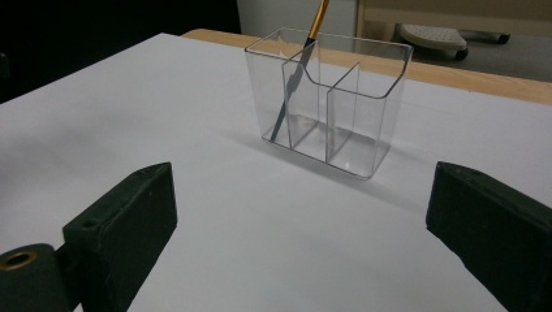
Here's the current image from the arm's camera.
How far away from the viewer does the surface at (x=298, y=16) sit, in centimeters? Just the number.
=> 149.5
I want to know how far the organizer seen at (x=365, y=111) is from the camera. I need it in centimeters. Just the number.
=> 21.0
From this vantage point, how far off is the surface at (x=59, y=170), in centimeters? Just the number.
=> 31.1
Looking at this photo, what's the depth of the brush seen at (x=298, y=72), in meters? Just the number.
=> 0.223
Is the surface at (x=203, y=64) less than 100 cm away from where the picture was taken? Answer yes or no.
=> Yes
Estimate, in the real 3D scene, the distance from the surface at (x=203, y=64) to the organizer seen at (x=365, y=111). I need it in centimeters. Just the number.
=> 35.4
